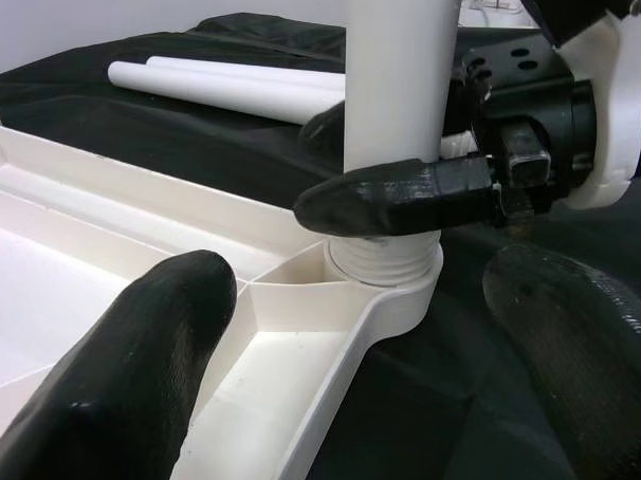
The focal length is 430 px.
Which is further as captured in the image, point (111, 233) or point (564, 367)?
point (111, 233)

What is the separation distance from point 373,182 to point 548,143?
6.0 centimetres

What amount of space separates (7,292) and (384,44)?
0.758 ft

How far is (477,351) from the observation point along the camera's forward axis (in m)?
0.200

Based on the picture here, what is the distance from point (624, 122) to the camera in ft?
0.424

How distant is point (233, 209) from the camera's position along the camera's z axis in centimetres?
24.5

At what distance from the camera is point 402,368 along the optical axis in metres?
0.195

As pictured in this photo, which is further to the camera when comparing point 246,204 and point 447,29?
point 246,204

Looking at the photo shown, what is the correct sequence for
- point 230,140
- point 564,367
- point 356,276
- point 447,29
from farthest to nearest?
point 230,140
point 356,276
point 447,29
point 564,367

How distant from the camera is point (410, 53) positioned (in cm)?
14.0

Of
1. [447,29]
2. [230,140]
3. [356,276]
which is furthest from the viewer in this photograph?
[230,140]

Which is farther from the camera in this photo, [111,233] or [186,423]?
[111,233]

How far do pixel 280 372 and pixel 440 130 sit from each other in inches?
4.76

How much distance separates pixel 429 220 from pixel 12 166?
0.336 meters

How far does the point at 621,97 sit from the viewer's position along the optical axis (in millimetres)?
127

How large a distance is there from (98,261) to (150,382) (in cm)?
20.7

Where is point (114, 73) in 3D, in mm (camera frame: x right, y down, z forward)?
(-227, -184, 476)

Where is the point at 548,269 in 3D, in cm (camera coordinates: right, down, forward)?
(4.4, 0.6, 8.2)

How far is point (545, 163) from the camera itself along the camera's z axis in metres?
0.129

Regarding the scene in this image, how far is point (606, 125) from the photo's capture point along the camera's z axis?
0.436ft

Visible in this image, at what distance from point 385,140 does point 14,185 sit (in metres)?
0.294

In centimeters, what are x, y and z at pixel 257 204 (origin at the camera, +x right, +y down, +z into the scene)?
(-3.4, -1.9, 23.4)

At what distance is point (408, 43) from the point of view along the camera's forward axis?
0.139m
